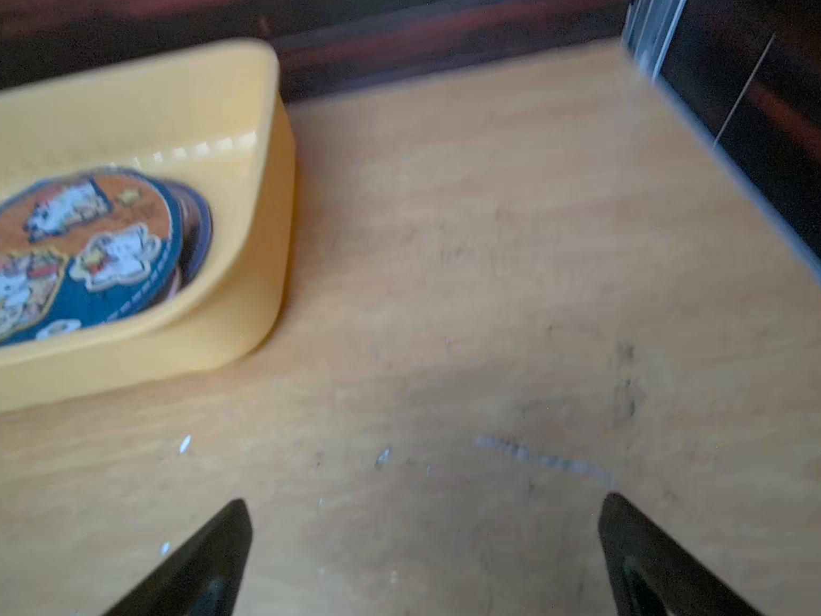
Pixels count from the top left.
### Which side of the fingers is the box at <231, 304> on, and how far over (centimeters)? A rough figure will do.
Left: 9 centimeters

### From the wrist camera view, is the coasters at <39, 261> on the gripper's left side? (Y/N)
Y

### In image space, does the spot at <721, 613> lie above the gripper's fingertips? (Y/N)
N

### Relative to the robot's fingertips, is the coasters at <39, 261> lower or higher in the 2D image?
Higher

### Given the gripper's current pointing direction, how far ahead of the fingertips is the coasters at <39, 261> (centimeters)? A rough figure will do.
16 centimeters

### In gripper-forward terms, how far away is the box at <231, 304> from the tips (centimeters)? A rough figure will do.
9 centimeters

